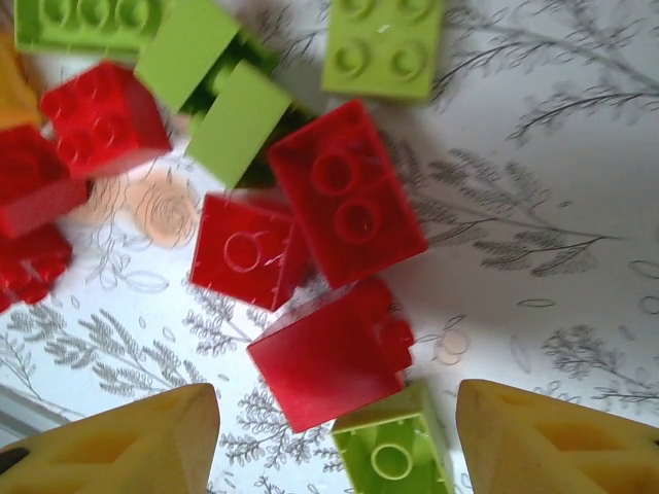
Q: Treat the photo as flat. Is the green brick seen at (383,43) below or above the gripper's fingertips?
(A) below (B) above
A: B
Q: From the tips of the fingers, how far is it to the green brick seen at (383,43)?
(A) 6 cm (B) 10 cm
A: B
